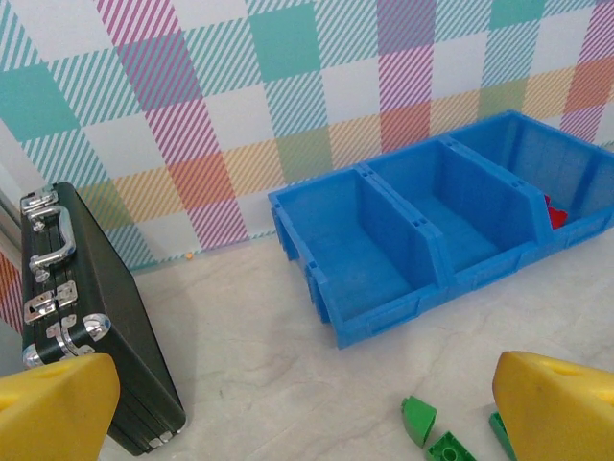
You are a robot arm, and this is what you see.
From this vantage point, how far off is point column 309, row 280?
18 inches.

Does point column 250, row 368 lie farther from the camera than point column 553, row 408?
Yes.

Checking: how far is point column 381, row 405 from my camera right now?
17 inches.

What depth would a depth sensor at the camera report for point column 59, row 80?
19 inches.

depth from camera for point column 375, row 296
21 inches.

